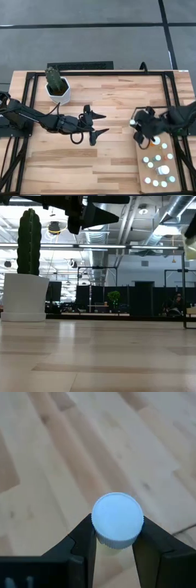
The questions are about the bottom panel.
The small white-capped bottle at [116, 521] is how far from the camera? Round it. 3 in
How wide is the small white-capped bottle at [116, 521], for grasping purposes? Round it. 1 in
